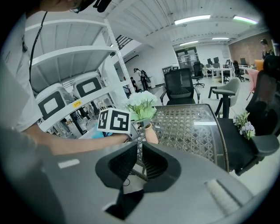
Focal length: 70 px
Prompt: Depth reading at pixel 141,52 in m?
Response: 3.31

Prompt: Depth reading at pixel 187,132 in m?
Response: 0.33

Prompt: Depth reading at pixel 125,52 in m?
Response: 2.79

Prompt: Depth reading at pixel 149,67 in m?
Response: 3.67

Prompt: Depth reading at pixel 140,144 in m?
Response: 0.38

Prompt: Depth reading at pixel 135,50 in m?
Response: 2.81

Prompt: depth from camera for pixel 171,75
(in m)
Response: 1.02

